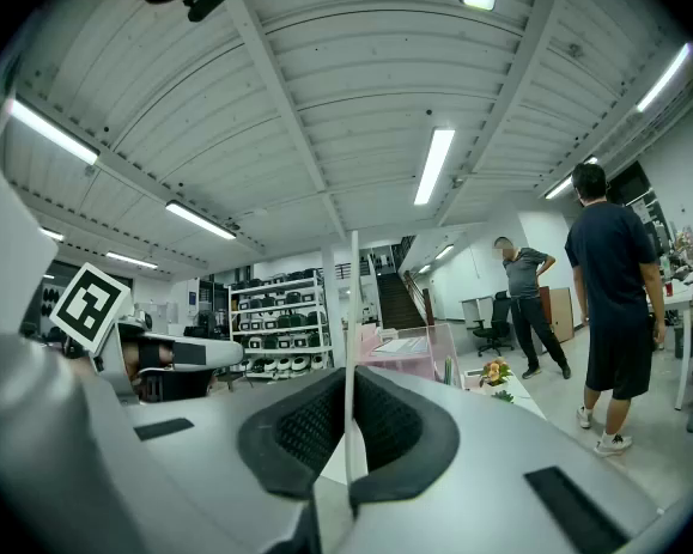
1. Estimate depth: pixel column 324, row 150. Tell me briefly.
The depth is 1.76 metres.
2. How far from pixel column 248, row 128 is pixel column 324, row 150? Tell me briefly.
Straight line: 0.82 metres.
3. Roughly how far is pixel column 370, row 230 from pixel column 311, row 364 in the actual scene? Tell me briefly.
I get 2.84 metres.
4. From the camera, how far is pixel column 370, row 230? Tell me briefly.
3.67 metres from the camera.
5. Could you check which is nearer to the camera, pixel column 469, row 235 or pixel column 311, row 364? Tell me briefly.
Pixel column 311, row 364, by the look of it.
